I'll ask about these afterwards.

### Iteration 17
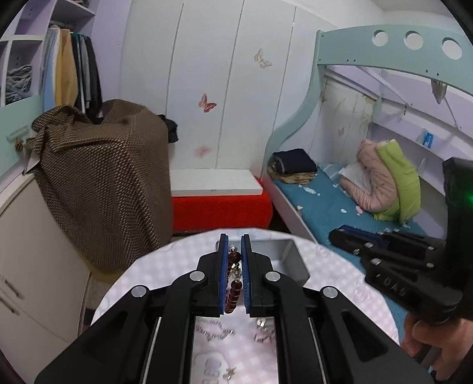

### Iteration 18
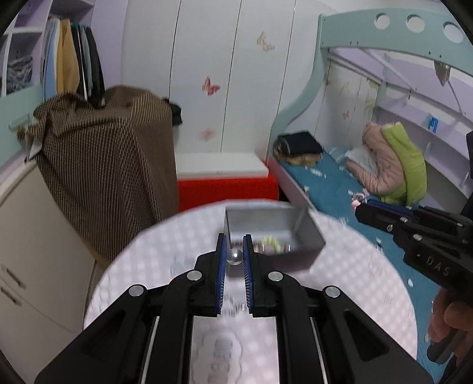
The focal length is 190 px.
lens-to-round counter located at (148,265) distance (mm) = 258
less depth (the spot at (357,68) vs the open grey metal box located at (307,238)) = open grey metal box located at (307,238)
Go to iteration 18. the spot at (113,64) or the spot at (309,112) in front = spot at (113,64)
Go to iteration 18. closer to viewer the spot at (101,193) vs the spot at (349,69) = spot at (101,193)
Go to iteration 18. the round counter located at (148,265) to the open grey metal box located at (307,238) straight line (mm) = 265
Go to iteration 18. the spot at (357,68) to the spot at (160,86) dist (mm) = 1611
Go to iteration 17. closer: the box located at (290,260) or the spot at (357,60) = box located at (290,260)
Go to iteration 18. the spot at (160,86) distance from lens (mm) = 1013
